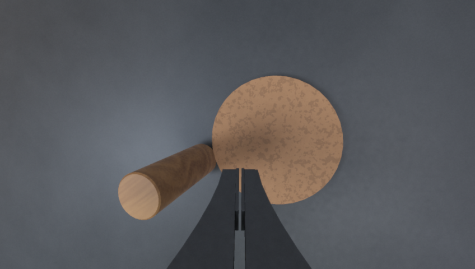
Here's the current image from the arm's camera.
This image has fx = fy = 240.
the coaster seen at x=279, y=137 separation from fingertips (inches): 2.6
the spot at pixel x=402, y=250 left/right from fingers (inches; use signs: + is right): 4.4
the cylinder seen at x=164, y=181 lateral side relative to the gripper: left
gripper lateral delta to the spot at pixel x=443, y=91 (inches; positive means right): 4.9
